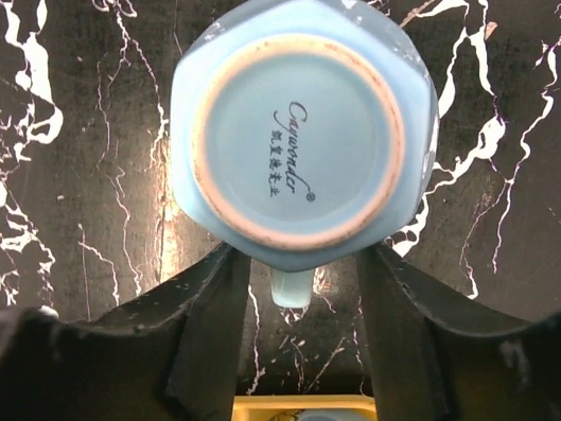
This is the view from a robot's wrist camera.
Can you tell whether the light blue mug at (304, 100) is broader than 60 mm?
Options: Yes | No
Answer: Yes
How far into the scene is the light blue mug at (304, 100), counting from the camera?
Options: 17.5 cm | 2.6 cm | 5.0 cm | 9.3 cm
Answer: 9.3 cm
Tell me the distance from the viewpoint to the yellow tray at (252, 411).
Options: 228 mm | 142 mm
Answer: 228 mm
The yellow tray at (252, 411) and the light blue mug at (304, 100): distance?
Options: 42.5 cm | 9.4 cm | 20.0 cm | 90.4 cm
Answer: 20.0 cm
